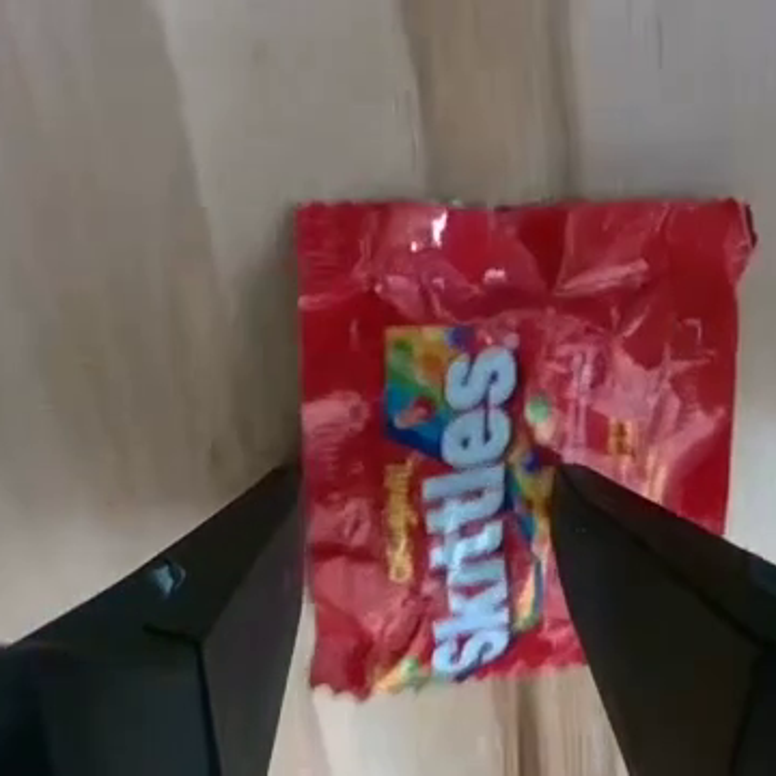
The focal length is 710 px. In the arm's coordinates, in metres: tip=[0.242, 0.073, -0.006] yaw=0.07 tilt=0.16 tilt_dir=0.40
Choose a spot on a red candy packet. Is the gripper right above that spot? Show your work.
Red candy packet: pixel (514, 462)
Where the gripper would land: (448, 503)
Gap right in the image: about 0.010 m
Gap up in the image: about 0.007 m
Image right, in the arm's axes = (cos(yaw), sin(yaw)) = (cos(0.07), sin(0.07)) = (0.998, 0.070)
Image up, in the arm's axes = (-sin(yaw), cos(yaw)) = (-0.070, 0.998)
Move = gap right * image right + gap up * image up = 0.010 * (0.998, 0.070) + 0.007 * (-0.070, 0.998) = (0.009, 0.008) m
Goal = tip + move = (0.242, 0.073) + (0.009, 0.008) = (0.251, 0.081) m
Length of the move = sqrt(0.009^2 + 0.008^2) = 0.012 m
Lined up (within 0.02 m)? 0.012 < 0.02, so yes
